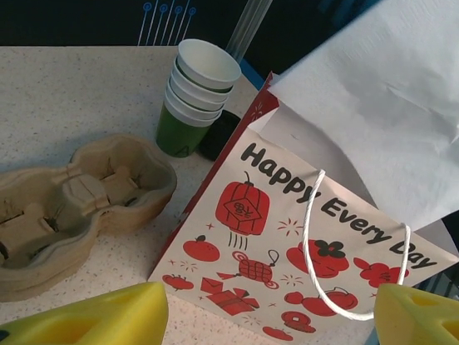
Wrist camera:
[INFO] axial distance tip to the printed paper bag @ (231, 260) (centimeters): 18.7
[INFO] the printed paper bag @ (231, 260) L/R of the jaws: left
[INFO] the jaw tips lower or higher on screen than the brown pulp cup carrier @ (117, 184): lower
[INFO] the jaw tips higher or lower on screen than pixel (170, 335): higher
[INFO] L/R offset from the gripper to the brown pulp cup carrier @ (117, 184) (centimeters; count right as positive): -18.9
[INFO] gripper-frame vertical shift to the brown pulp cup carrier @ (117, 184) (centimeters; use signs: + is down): 11.2
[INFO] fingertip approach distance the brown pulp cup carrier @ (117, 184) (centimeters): 28.1
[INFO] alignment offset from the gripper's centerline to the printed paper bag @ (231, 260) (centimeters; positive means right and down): -4.0, 14.8
